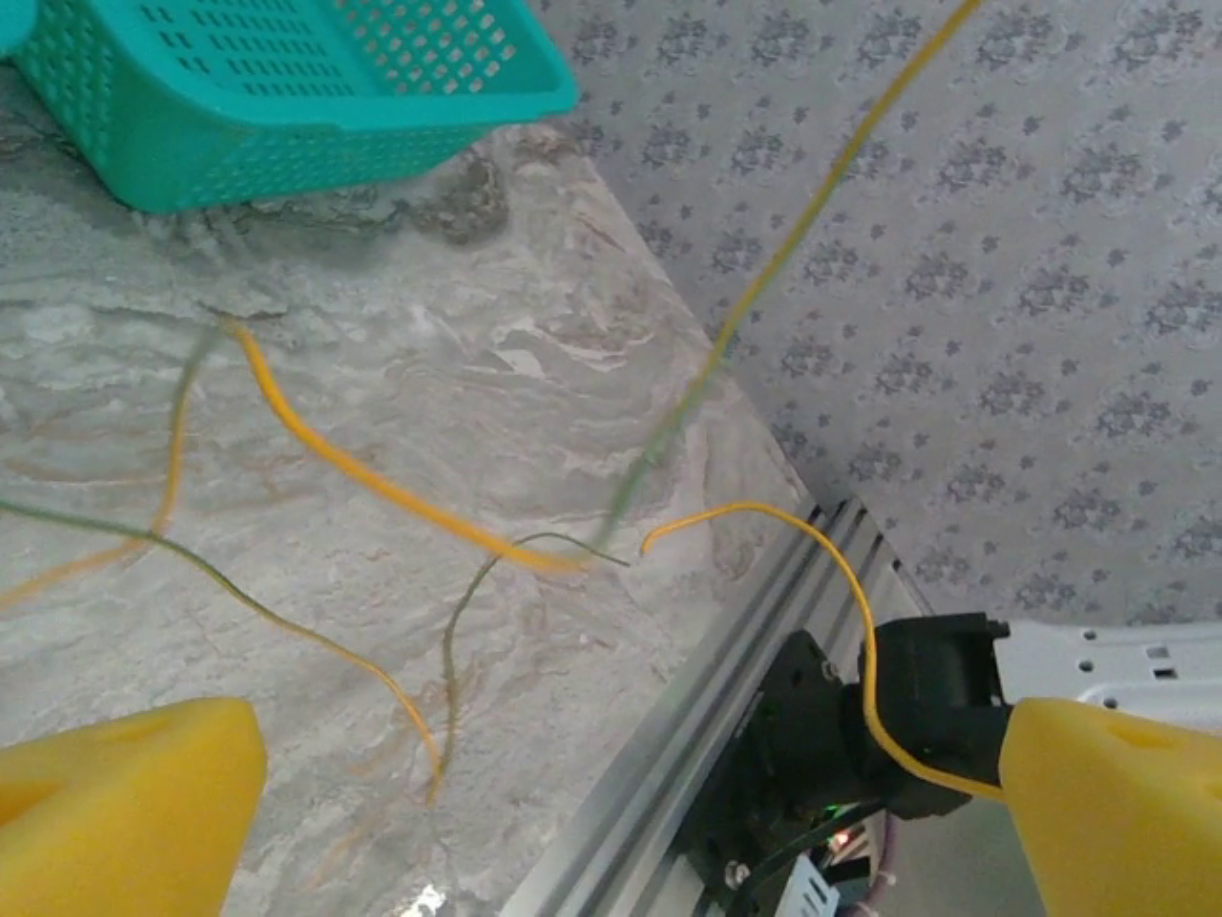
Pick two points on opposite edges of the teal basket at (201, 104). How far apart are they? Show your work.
True size ≈ 23.9 cm
Edges: (48, 106), (571, 106)
Size in the image = 571 − 48 = 523 px
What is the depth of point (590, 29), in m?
0.674
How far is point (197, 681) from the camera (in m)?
0.260
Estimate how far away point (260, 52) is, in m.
0.410
